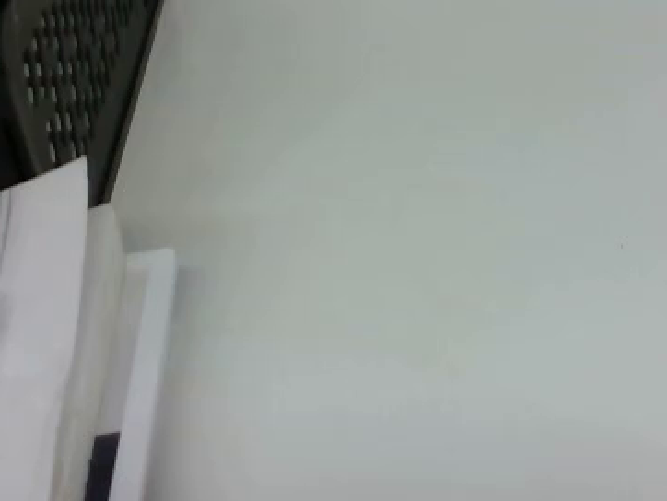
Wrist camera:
camera depth of the surface at x=185, y=234: 16.1 inches
measured depth of the surface at x=374, y=116: 18.2 inches
Euclidean the surface at x=52, y=6–the surface at x=642, y=435: 9.3 inches
